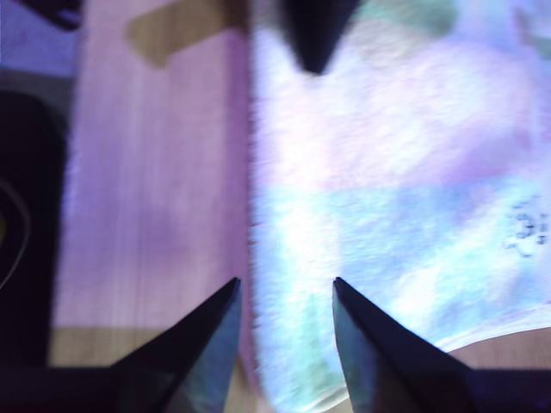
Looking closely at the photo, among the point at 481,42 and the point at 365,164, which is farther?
the point at 481,42

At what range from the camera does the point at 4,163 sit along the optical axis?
4.94 inches

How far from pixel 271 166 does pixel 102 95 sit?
0.220 ft

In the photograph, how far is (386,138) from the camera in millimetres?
186

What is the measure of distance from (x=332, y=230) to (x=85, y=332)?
9.9cm

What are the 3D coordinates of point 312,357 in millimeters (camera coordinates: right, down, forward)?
(12, 58, 151)

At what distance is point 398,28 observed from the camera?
197 millimetres

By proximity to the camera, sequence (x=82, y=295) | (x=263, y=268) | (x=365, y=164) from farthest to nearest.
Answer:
(x=365, y=164) → (x=263, y=268) → (x=82, y=295)

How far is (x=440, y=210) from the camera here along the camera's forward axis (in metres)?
0.191

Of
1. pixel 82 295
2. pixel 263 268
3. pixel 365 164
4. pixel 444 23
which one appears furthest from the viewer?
pixel 444 23

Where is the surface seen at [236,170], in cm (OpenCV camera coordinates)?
(-1.8, -1.5, 15.7)

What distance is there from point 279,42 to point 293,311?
11.1 cm

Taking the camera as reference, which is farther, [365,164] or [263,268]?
[365,164]

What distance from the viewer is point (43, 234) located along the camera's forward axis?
12.7 cm

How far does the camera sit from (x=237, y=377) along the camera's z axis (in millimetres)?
146

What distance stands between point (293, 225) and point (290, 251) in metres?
0.011

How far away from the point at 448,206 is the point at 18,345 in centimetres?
18.5

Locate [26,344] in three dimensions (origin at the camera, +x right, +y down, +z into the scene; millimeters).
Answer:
(-79, 42, 120)

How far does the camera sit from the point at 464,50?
21.4 cm

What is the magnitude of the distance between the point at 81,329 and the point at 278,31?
0.136m

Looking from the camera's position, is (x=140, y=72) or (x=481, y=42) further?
(x=481, y=42)

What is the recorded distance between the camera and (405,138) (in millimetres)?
191

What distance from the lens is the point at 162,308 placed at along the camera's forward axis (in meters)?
0.138
